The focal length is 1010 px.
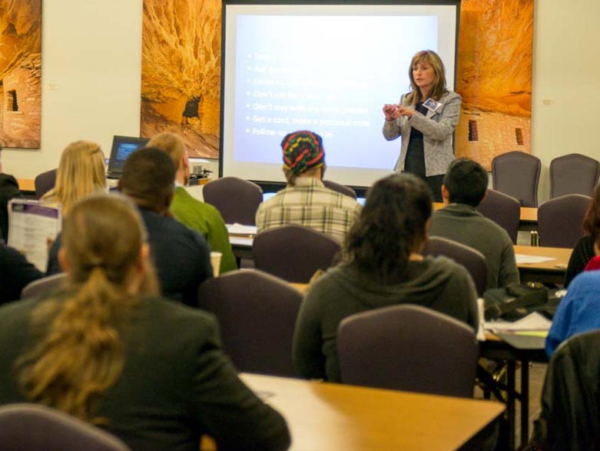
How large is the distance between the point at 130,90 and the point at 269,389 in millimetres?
7829

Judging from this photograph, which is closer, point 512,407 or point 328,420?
point 328,420

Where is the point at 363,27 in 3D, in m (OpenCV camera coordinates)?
(0.57, -1.75, 8.98)

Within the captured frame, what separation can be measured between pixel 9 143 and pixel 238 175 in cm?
260

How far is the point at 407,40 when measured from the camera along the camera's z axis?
348 inches

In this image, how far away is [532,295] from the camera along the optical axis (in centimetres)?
363

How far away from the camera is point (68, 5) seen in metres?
10.2

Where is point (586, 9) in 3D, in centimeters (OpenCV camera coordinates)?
(253, -190, 896)

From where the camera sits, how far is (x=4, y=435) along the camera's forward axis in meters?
1.52

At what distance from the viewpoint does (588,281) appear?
2880 millimetres

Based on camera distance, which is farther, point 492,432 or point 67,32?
point 67,32

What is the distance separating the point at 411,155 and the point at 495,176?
1605 millimetres

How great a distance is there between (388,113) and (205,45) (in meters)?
2.98

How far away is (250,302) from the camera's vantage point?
3272 millimetres

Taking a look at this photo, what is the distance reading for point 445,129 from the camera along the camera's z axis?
7.39 meters

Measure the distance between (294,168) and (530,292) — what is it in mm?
1570

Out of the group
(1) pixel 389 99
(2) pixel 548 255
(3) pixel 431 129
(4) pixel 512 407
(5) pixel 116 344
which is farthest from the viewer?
(1) pixel 389 99

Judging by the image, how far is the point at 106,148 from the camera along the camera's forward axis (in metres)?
10.1

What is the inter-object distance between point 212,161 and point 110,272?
8000 mm

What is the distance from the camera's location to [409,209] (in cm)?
289

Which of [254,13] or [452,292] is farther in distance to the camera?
[254,13]

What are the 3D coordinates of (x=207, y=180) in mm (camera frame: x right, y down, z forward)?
(-799, -389, 8765)

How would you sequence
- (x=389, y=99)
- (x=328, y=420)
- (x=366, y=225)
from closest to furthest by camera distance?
(x=328, y=420) < (x=366, y=225) < (x=389, y=99)
